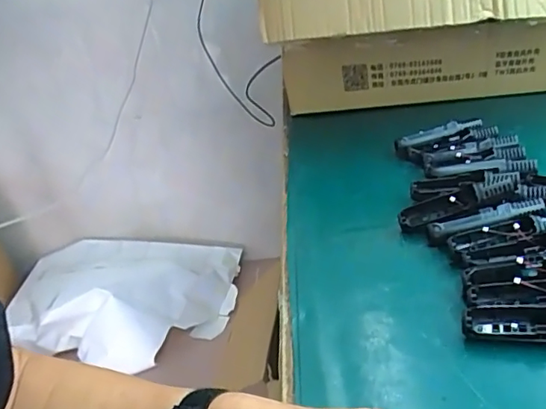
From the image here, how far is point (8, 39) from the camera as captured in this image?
1.652 m

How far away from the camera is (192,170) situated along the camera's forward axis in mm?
1752

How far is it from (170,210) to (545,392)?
5.256 feet

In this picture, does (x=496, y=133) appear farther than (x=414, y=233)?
Yes

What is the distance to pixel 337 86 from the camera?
0.854 meters

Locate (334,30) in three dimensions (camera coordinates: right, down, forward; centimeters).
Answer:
(8.4, -22.1, 68.9)

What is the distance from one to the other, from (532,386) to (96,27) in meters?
1.532

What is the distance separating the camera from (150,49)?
157.6 cm

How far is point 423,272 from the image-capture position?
0.495 meters

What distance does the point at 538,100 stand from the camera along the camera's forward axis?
2.635ft

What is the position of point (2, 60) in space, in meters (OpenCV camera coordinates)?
(-0.736, -0.394, 1.682)

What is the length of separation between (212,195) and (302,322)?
4.325 ft

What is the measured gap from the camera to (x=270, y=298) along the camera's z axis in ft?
5.482

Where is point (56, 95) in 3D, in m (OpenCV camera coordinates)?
(-0.610, -0.307, 1.707)

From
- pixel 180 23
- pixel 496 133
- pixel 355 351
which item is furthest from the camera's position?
pixel 180 23

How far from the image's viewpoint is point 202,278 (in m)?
1.686

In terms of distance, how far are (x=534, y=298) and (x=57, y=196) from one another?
164.2 cm

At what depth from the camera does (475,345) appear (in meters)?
0.397

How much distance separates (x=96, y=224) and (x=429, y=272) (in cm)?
162.3

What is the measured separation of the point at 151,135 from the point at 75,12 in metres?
0.371

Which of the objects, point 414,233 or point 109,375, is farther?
point 414,233

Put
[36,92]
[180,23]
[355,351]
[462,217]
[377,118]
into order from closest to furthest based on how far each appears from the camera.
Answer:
[355,351] → [462,217] → [377,118] → [180,23] → [36,92]

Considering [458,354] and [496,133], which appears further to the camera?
[496,133]
